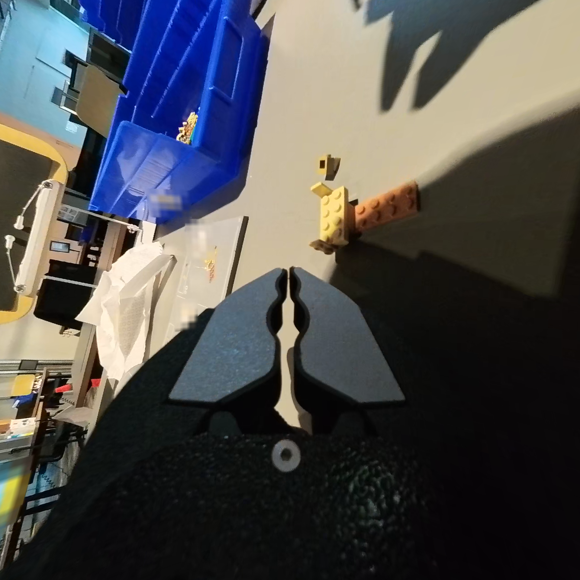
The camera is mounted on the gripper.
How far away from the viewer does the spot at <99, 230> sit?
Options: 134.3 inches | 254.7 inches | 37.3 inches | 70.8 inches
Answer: 134.3 inches
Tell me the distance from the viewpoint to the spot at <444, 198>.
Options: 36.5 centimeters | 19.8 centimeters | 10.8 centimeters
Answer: 10.8 centimeters
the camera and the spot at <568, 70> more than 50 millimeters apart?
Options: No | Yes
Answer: Yes
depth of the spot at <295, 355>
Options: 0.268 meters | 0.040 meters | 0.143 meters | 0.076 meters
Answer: 0.076 meters
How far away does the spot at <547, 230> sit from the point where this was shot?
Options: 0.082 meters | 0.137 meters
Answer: 0.082 meters
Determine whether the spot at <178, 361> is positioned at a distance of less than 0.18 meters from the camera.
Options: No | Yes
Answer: Yes
